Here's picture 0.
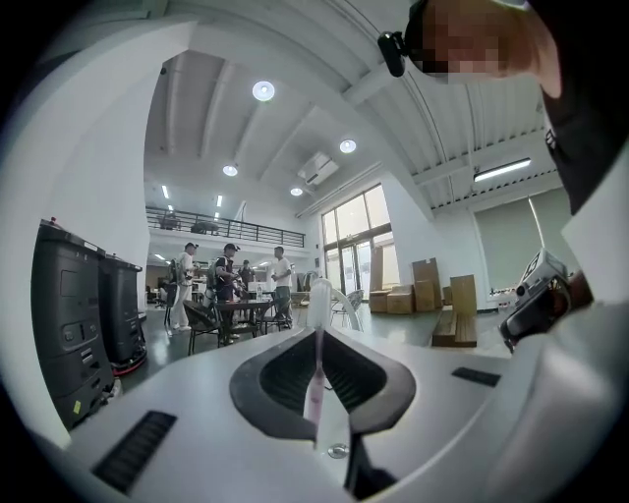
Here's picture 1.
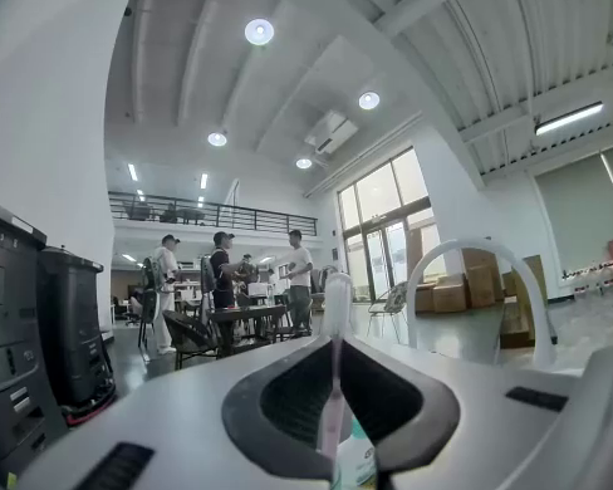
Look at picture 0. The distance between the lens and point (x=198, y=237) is 14 ft.
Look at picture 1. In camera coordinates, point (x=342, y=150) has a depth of 18 ft.
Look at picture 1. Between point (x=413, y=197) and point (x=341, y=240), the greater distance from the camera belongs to point (x=341, y=240).
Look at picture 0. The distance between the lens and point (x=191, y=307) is 4 ft.
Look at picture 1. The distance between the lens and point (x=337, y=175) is 19 ft.
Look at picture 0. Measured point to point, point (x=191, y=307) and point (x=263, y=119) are 16 ft apart.
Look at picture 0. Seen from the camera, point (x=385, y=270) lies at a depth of 14 ft.
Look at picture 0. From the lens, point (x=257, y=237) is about 19 ft away.
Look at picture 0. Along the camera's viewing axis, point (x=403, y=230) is 13 ft out.
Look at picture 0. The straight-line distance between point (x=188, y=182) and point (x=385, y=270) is 24 ft.
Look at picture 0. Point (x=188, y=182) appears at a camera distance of 13 ft.
